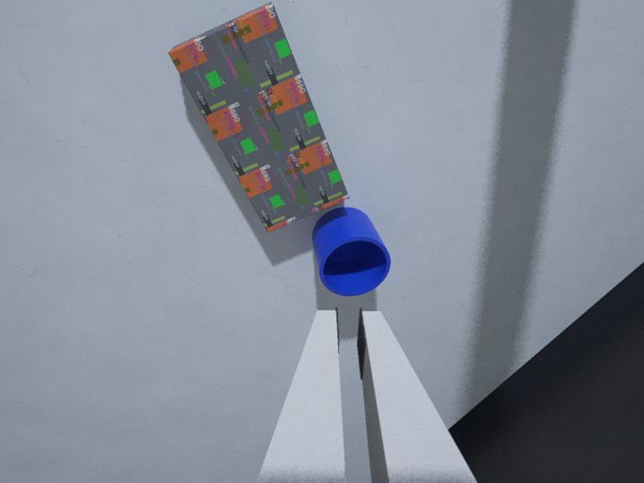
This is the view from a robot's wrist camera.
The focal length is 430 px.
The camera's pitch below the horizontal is 56 degrees.
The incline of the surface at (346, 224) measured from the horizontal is 89 degrees.
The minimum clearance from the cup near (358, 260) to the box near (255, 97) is 0.8 in.
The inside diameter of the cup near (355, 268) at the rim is 2.2 in.
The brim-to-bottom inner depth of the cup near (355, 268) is 1.9 in.
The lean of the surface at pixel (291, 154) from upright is 90 degrees.
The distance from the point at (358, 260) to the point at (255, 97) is 7.3 in.
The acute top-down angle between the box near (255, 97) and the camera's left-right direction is 69 degrees.
